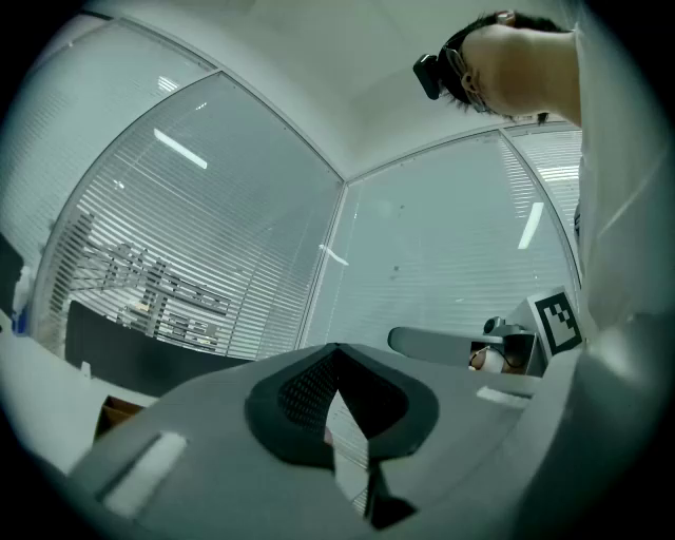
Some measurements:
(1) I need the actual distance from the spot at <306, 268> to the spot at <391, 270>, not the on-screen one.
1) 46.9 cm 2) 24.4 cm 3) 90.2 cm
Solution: 1
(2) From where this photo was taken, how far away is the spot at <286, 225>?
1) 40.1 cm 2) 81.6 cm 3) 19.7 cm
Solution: 2
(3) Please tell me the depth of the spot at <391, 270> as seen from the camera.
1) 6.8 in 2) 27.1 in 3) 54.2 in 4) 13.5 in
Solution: 2
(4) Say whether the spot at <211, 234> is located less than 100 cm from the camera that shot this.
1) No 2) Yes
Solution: 2
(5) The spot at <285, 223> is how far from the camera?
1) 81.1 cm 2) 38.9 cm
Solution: 1
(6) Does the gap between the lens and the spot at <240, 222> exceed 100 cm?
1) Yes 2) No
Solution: 2
